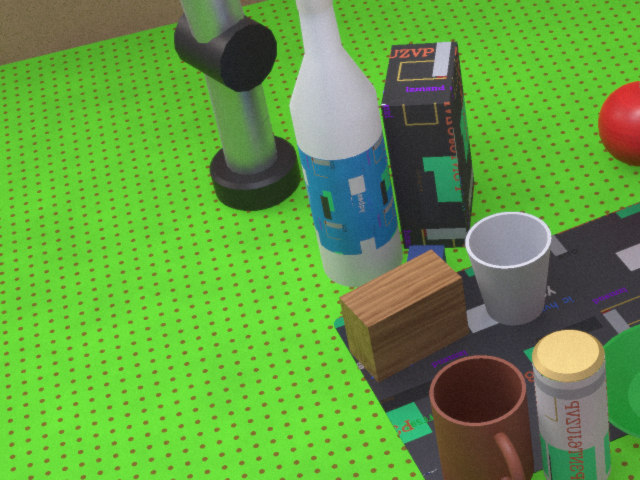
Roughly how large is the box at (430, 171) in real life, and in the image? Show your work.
True size ≈ 18.7 cm
Edge pixels: (415, 44), (439, 244)
Size in the image = √((439 − 415)² + (244 − 44)²) = 201 px
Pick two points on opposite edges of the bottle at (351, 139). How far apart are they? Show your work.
True size ≈ 7.4 cm
Edge pixels: (298, 148), (382, 134)
Size in the image = √((382 − 298)² + (148 − 134)²) = 85 px
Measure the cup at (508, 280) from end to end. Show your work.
True size ≈ 9.8 cm
Edge pixels: (508, 212), (508, 324)
Size in the image = 324 − 212 = 112 px
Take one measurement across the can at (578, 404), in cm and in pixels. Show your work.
True size ≈ 5.2 cm
Edge pixels: (537, 407), (607, 403)
Size in the image = √((607 − 537)² + (407 − 403)²) = 70 px
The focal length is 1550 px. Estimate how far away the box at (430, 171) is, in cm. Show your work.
Depth = focal length × true size ÷ size in the image = 1550 × 18.7 ÷ 201 = 144.2 cm
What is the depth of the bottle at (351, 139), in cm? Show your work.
Depth = focal length × true size ÷ size in the image = 1550 × 7.4 ÷ 85 = 134.9 cm
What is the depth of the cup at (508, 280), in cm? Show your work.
Depth = focal length × true size ÷ size in the image = 1550 × 9.8 ÷ 112 = 135.6 cm
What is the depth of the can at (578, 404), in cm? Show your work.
Depth = focal length × true size ÷ size in the image = 1550 × 5.2 ÷ 70 = 115.1 cm
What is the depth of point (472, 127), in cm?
158.9
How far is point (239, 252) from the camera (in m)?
1.50
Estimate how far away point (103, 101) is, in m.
1.73
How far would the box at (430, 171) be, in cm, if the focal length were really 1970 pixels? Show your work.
Depth = focal length × true size ÷ size in the image = 1970 × 18.7 ÷ 201 = 183.3 cm
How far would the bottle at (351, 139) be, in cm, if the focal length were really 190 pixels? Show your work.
Depth = focal length × true size ÷ size in the image = 190 × 7.4 ÷ 85 = 16.5 cm
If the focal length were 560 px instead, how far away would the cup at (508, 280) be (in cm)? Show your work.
Depth = focal length × true size ÷ size in the image = 560 × 9.8 ÷ 112 = 49.0 cm
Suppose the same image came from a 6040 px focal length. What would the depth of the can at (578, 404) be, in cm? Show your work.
Depth = focal length × true size ÷ size in the image = 6040 × 5.2 ÷ 70 = 448.7 cm
